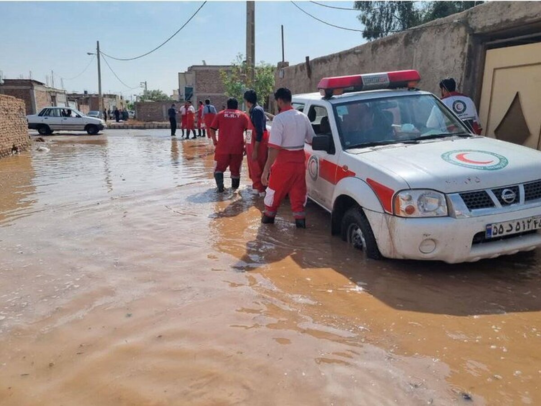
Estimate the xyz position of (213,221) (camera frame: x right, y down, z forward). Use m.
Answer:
(-0.77, 0.25, 5.68)

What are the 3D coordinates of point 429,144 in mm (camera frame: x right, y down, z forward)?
(1553, -569, 4171)

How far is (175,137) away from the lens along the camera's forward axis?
2247cm

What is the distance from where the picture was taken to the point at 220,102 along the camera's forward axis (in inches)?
1975

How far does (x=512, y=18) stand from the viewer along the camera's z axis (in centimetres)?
616

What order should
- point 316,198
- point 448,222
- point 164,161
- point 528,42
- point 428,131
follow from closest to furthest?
point 448,222
point 428,131
point 316,198
point 528,42
point 164,161

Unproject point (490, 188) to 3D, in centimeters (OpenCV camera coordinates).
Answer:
(174, -12, 338)

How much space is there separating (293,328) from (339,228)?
202 cm

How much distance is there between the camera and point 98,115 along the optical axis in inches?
1681

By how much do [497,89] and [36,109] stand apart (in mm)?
38276

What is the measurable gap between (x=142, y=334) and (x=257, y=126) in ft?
13.3

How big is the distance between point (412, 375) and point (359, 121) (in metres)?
2.95

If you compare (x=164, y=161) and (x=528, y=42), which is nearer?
(x=528, y=42)

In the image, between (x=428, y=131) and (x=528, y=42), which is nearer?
(x=428, y=131)

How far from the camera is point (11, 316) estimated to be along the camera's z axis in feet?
10.2

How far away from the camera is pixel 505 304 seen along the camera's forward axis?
3159 mm

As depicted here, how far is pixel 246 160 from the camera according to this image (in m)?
12.7

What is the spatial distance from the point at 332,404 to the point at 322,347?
1.72ft

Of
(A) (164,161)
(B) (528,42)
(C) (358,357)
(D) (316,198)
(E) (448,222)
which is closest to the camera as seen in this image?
(C) (358,357)

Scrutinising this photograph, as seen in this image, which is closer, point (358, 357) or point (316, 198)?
point (358, 357)

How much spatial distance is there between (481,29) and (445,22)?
0.95m

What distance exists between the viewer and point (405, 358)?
99.6 inches

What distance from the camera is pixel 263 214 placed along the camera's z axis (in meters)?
5.54
